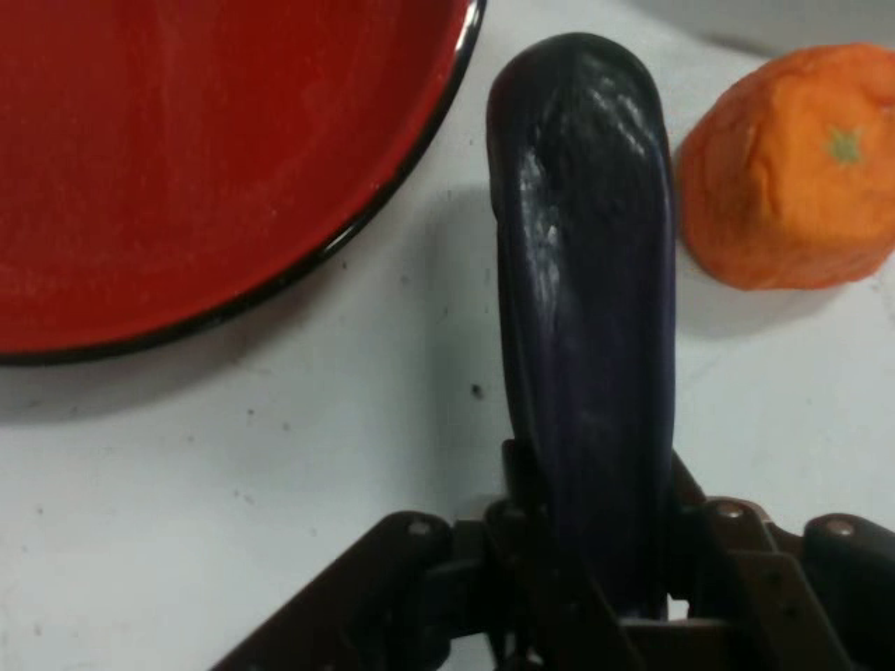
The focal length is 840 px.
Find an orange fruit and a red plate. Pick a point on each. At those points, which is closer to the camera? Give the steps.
Orange fruit: at (796, 164), depth ≈ 19.8 cm
Red plate: at (182, 168), depth ≈ 24.6 cm
Depths: 19.8 < 24.6
Closer: orange fruit
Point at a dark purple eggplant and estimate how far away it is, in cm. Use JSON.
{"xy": [586, 322], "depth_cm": 15.0}
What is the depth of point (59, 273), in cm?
24.0
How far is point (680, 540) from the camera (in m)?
0.150
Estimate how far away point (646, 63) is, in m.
0.255
